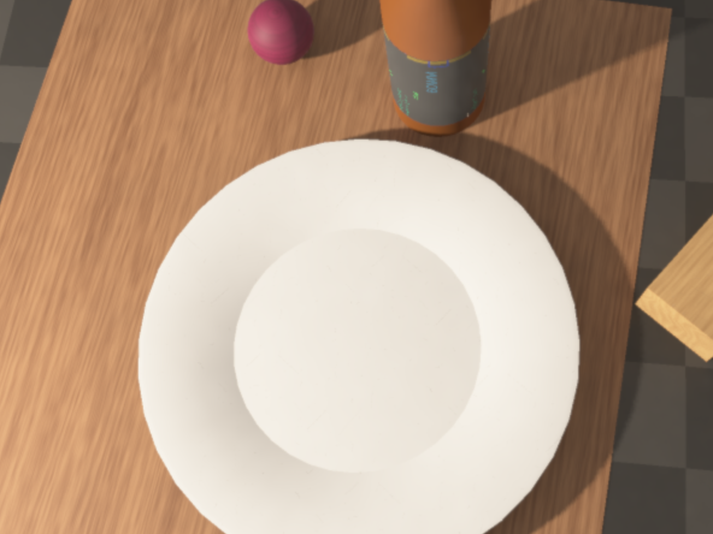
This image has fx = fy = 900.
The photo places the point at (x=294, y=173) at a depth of 51.7 cm.
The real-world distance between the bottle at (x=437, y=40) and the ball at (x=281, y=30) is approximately 12.4 cm.
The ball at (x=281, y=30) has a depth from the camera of 51.9 cm.
